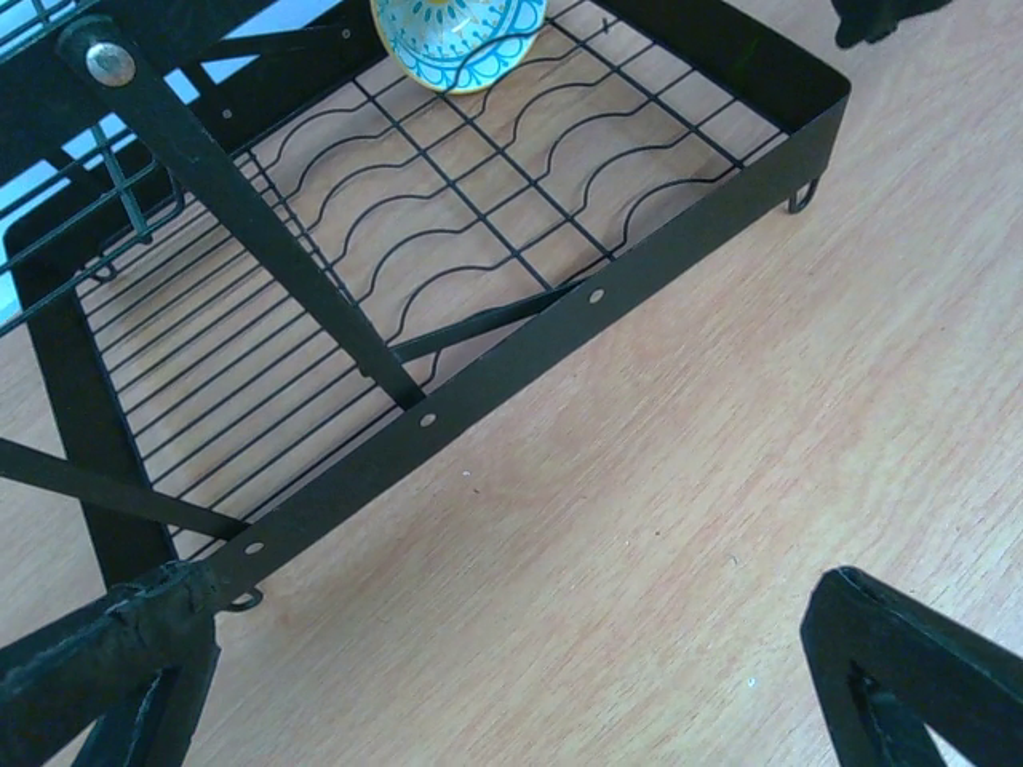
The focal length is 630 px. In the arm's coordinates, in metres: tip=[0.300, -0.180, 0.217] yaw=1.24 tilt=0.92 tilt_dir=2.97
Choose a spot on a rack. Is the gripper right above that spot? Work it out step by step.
Rack: pixel (290, 275)
Going straight down, the gripper lands at: (606, 655)
Gap right in the image: about -0.072 m
Gap up in the image: about 0.093 m
Image right, in the arm's axes = (cos(yaw), sin(yaw)) = (cos(1.24), sin(1.24)) = (0.325, 0.946)
Image up, in the arm's axes = (-sin(yaw), cos(yaw)) = (-0.946, 0.325)
Move = gap right * image right + gap up * image up = -0.072 * (0.325, 0.946) + 0.093 * (-0.946, 0.325) = (-0.111, -0.038) m
New position = tip + move = (0.300, -0.180) + (-0.111, -0.038) = (0.189, -0.218) m
Distance to move = sqrt((-0.111)^2 + (-0.038)^2) = 0.117 m
Lined up (within 0.02 m)? 0.117 >= 0.02, so no
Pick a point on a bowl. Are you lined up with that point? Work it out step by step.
Bowl: pixel (456, 47)
Going straight down, the gripper lands at: (606, 655)
Gap right in the image: about -0.078 m
Gap up in the image: about 0.375 m
Image right, in the arm's axes = (cos(yaw), sin(yaw)) = (cos(1.24), sin(1.24)) = (0.325, 0.946)
Image up, in the arm's axes = (-sin(yaw), cos(yaw)) = (-0.946, 0.325)
Move = gap right * image right + gap up * image up = -0.078 * (0.325, 0.946) + 0.375 * (-0.946, 0.325) = (-0.380, 0.048) m
New position = tip + move = (0.300, -0.180) + (-0.380, 0.048) = (-0.080, -0.132) m
Distance to move = sqrt((-0.380)^2 + 0.048^2) = 0.383 m
Lined up (within 0.02 m)? 0.383 >= 0.02, so no
